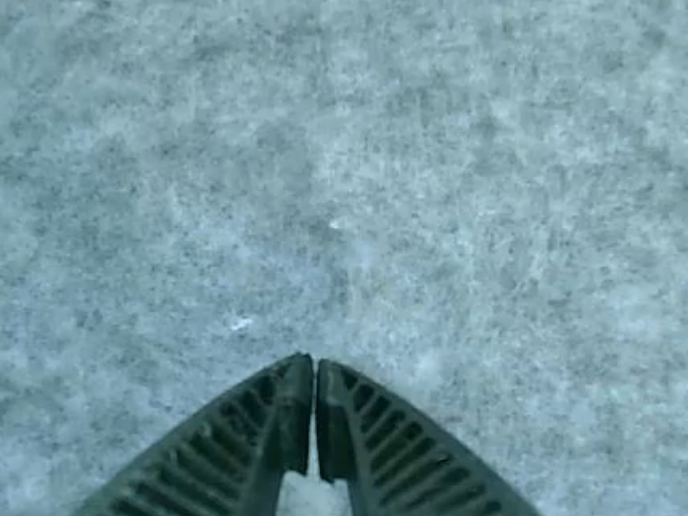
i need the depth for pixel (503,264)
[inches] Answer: Close to 6.0 inches.
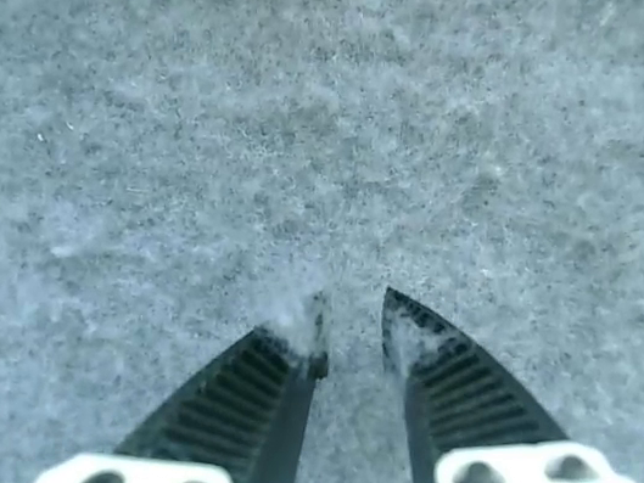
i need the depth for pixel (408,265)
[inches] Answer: Close to 5.3 inches.
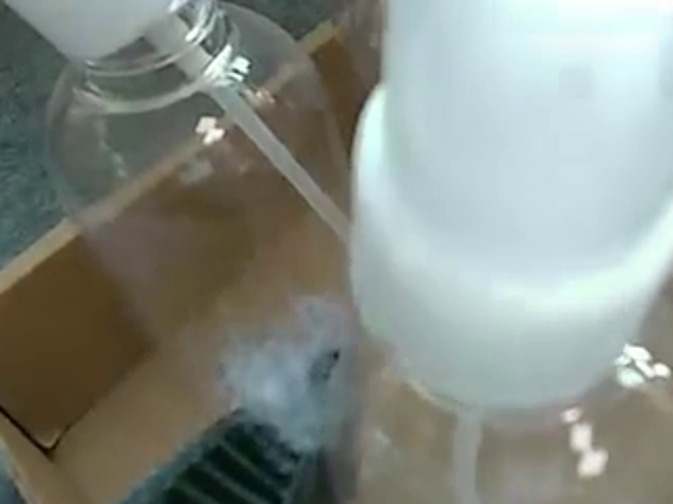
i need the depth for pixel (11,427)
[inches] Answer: Close to 7.4 inches.
